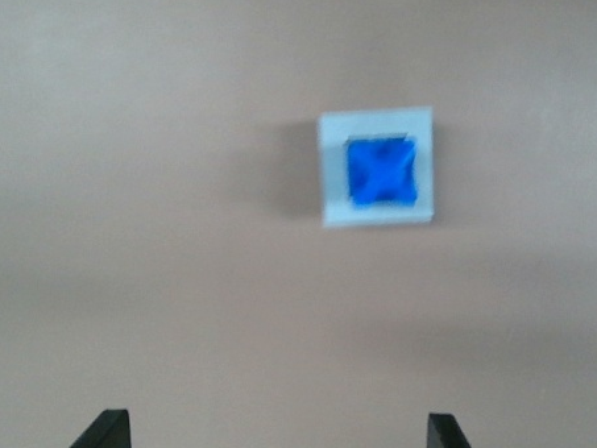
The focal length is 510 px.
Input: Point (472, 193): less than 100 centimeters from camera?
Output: Yes.
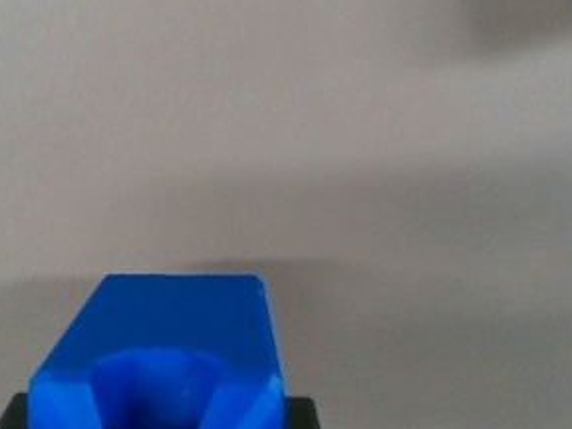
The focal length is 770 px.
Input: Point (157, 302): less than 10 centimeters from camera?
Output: No.
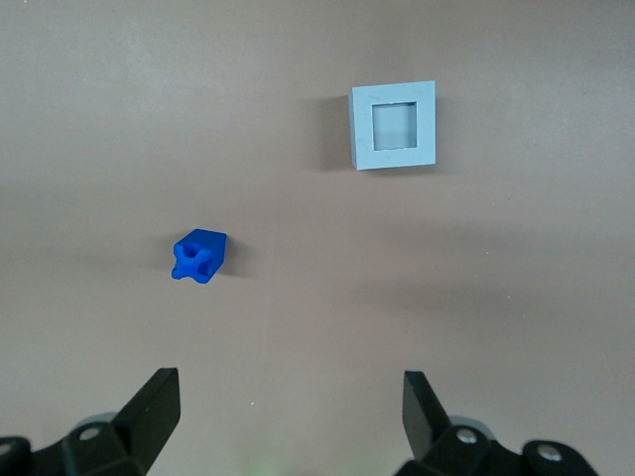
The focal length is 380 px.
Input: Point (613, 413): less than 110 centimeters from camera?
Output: Yes.
